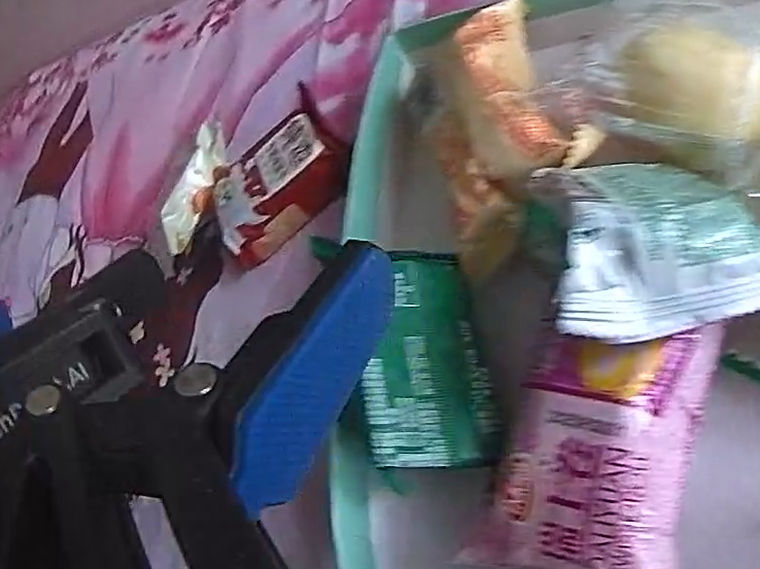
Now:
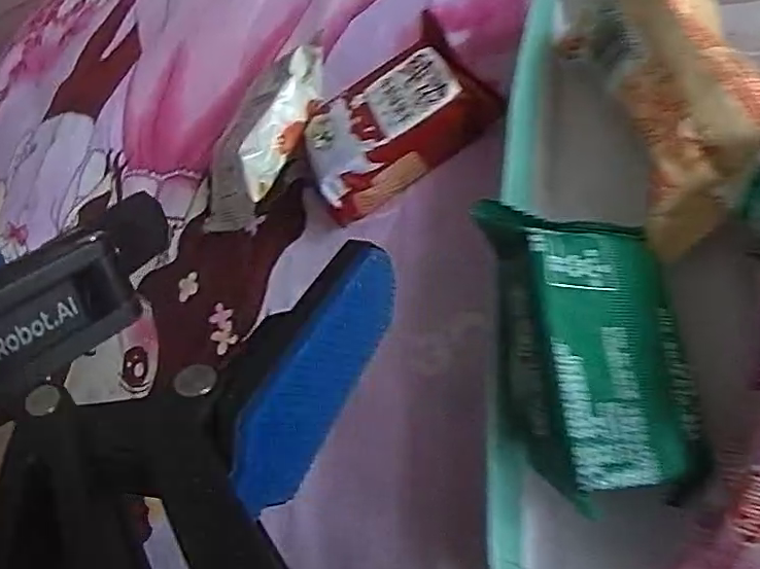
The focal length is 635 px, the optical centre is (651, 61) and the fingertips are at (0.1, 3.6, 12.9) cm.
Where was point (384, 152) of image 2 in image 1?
[268, 206]
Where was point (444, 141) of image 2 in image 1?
[317, 192]
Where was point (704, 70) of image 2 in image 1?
[486, 114]
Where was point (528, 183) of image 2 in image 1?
[372, 222]
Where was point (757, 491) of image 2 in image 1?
[519, 475]
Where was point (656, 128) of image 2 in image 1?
[451, 167]
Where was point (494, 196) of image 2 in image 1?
[336, 235]
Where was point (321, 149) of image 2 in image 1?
[223, 207]
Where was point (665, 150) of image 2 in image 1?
[459, 186]
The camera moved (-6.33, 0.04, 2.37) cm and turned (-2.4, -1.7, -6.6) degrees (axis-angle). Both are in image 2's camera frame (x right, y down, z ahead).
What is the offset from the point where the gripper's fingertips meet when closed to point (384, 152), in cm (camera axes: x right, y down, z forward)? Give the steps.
Same point in image 1: (268, 206)
Lens distortion: too large to triangulate
Depth ~ 20.6 cm
Right of the camera ~ -9.3 cm
Down from the camera ~ 3.2 cm
From the fingertips = (right, down, depth) - fingertips = (-9.3, 3.2, 20.6) - (0.1, 3.6, 12.9) = (-9.4, -0.4, 7.7) cm
Would the fingertips close on that exact spot? no
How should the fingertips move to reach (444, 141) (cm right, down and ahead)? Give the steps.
Same point in image 1: (317, 192)
Lens distortion: too large to triangulate
Depth ~ 21.9 cm
Right of the camera ~ -7.4 cm
Down from the camera ~ 2.9 cm
From the fingertips = (right, down, depth) - fingertips = (-7.4, 2.9, 21.9) - (0.1, 3.6, 12.9) = (-7.5, -0.7, 9.0) cm
Would the fingertips close on that exact spot? no
